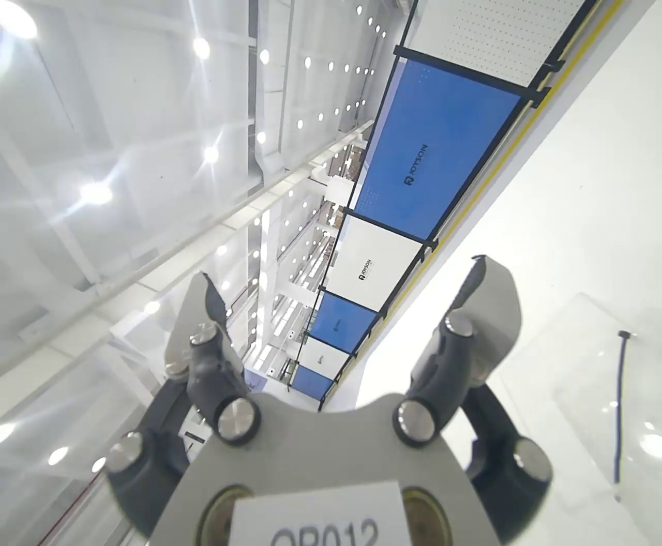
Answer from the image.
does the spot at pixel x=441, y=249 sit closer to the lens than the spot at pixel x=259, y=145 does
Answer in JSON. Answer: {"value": true}
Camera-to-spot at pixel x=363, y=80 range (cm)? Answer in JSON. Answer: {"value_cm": 679}
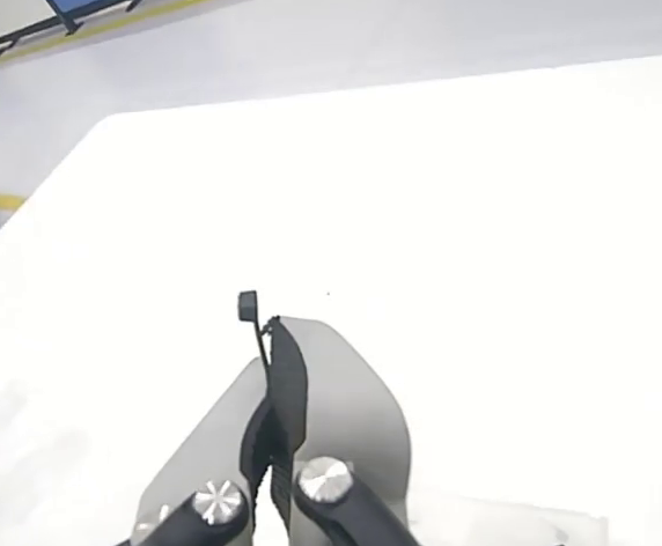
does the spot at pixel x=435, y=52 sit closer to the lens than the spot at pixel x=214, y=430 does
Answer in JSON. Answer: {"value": false}
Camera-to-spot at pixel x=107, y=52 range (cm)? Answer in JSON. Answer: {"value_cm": 300}
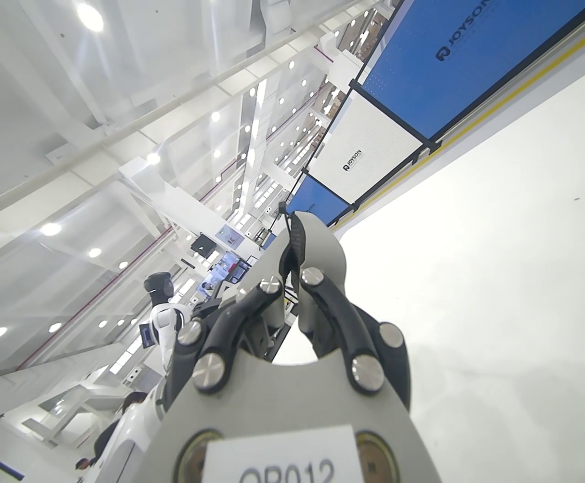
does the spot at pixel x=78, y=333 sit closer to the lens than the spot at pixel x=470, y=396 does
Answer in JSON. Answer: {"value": false}
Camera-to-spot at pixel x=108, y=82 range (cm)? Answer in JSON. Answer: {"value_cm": 381}
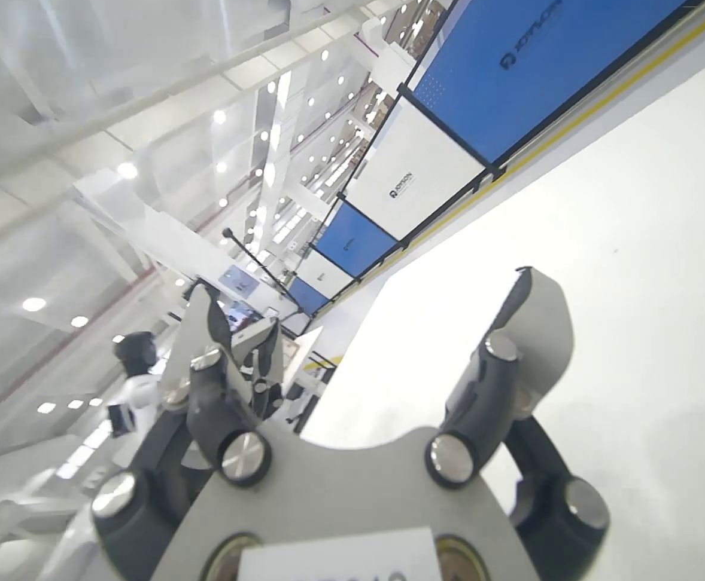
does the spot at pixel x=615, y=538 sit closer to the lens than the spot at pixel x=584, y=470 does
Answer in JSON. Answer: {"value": true}
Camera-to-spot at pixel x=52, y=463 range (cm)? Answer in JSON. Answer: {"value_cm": 568}
